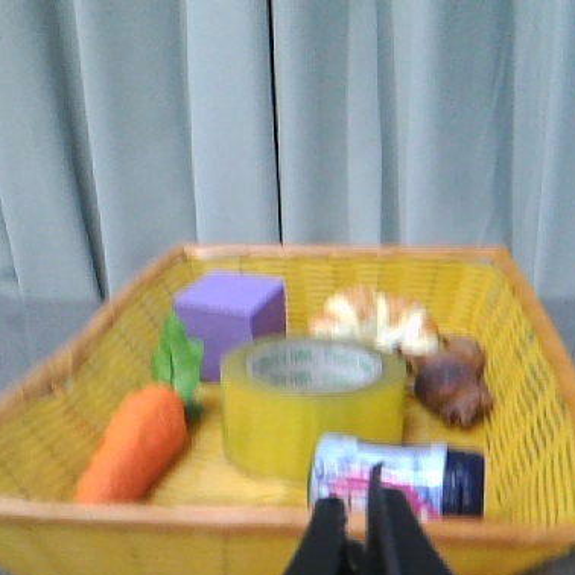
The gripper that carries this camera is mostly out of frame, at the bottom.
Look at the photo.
the tape side relative to gripper (left/right) - left
the toy carrot horizontal offset from tool tip - 0.115 m left
the purple box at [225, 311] depth along approach from fingertips - 0.384 m
end effector to the toy carrot axial - 0.267 m
the purple box lateral side vs the fingertips - left
